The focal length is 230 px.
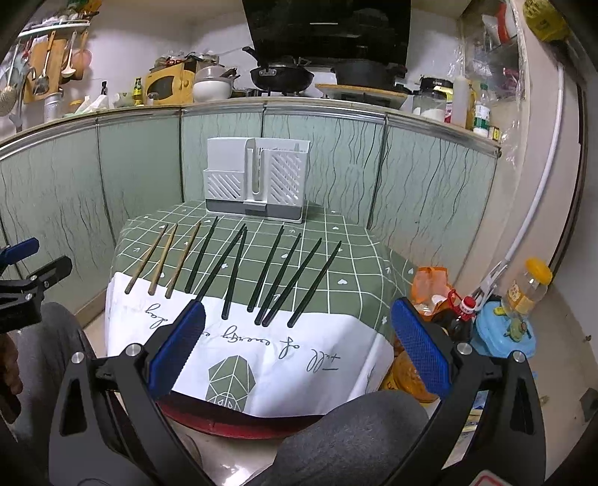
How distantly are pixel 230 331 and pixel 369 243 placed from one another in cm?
33.5

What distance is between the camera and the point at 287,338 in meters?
0.25

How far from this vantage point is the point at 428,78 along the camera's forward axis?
2.448 feet

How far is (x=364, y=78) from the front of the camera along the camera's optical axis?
777 mm

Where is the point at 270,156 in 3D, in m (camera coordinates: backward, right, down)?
(-0.460, -0.056, -0.175)

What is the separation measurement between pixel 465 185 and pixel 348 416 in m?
0.80

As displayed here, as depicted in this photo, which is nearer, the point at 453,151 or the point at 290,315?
the point at 290,315

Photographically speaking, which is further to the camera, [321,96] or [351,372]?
[321,96]

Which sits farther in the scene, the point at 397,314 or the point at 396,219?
the point at 396,219

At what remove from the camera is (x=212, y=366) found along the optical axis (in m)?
0.20

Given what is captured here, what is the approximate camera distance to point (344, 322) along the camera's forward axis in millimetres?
282

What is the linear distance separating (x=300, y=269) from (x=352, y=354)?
0.16m

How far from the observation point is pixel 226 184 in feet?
1.64

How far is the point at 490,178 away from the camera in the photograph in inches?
22.99

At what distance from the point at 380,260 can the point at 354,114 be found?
1.755 ft

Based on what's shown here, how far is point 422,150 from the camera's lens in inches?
25.22

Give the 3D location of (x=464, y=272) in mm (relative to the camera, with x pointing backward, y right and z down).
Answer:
(-733, 669, 134)
